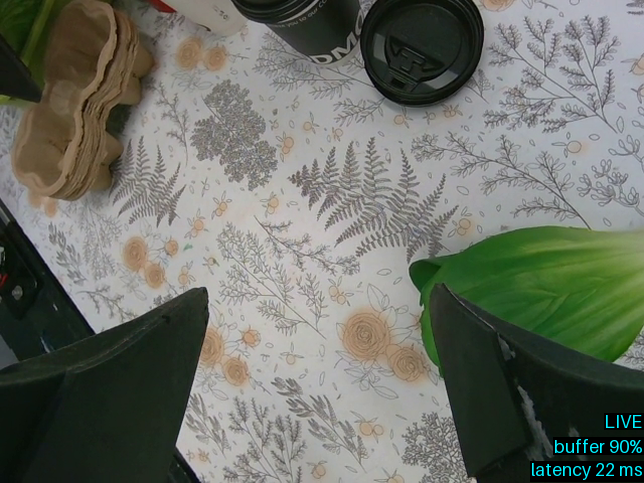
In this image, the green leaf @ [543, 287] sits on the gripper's right.
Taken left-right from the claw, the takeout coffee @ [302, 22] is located 1.4 cm left.
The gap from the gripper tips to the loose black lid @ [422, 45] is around 25.4 cm.
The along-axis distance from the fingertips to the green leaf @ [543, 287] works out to 5.0 cm.
